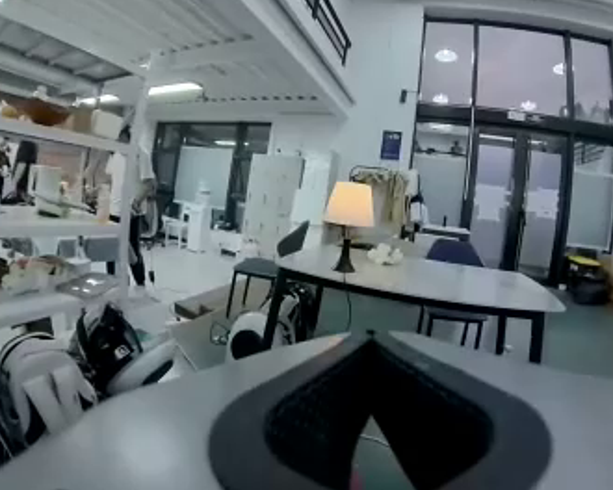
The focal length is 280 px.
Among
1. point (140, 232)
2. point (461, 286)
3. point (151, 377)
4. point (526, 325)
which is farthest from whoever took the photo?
point (140, 232)

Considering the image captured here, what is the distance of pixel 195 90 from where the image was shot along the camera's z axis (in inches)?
133.34

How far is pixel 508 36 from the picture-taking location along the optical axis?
3065mm

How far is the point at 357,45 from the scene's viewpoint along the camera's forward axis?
385.6 cm

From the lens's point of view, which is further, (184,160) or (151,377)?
(184,160)

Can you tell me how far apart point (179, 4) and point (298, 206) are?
2907mm

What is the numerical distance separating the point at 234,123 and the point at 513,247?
17.737 ft

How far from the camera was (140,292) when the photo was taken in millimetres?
2562

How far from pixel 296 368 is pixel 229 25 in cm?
329.3

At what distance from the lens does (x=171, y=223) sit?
5483 mm

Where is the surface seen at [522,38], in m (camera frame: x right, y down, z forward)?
(3.504, -3.377, 2.965)

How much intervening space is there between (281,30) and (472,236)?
375.5 centimetres

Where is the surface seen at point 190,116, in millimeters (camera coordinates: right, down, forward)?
(-2479, -2547, 5349)

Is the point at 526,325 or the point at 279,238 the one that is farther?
the point at 279,238

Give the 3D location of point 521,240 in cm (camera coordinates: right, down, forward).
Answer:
(319.7, 4.3, 349.9)

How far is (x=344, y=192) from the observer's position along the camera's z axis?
1.073 metres

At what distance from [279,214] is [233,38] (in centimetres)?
247.4

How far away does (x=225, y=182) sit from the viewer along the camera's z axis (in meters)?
5.314

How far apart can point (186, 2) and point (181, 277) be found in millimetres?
3120

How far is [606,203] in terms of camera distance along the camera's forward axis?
9.273ft

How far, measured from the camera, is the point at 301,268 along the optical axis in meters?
1.163

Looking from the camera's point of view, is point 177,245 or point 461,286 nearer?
point 461,286

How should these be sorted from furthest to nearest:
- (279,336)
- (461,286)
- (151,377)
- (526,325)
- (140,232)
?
1. (140,232)
2. (526,325)
3. (279,336)
4. (151,377)
5. (461,286)
